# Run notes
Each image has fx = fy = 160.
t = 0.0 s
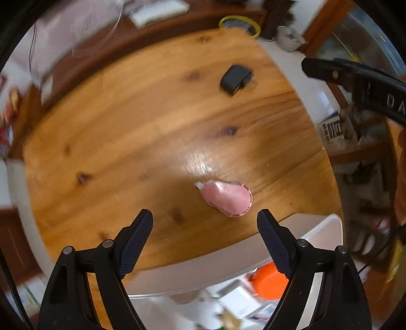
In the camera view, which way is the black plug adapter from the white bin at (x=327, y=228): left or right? left
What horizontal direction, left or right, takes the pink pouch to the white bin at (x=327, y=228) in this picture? right
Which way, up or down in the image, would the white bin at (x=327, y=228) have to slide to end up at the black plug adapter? up
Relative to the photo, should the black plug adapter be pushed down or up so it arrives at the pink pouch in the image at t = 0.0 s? down
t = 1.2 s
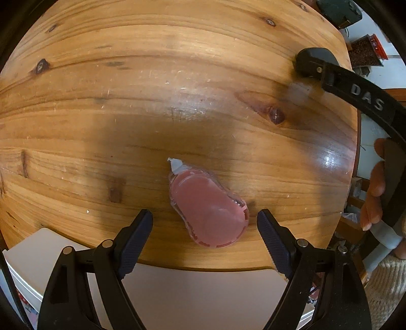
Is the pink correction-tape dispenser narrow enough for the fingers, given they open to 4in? yes
